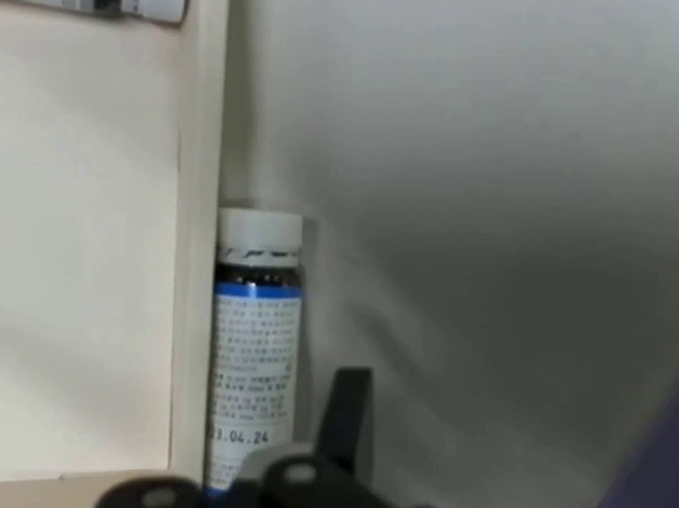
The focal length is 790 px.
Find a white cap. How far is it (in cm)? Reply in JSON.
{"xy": [260, 236], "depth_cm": 20.2}
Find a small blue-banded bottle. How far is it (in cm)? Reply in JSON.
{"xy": [253, 362], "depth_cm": 20.6}
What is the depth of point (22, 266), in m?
0.198
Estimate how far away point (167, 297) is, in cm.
21.3
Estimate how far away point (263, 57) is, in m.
0.213
